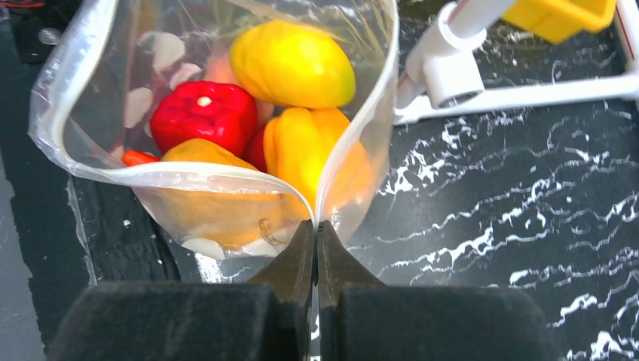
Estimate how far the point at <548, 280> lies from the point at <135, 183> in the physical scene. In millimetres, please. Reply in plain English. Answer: Straight-line distance, the point at <135, 183> to the point at <548, 280>: 445 millimeters.
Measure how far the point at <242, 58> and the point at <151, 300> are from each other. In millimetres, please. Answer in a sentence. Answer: As the crow flies, the point at <242, 58> to the point at <151, 300> is 219 millimeters.
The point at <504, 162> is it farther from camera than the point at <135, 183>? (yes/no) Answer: yes
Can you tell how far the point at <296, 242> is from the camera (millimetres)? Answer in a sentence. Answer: The distance from the camera to the point at <296, 242> comes out to 113 millimeters.
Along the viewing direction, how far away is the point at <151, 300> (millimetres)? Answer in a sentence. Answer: Seen from the camera, the point at <151, 300> lies at a depth of 33 millimeters.
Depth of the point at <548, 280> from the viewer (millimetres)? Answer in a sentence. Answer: The point at <548, 280> lies at roughly 386 millimeters from the camera.
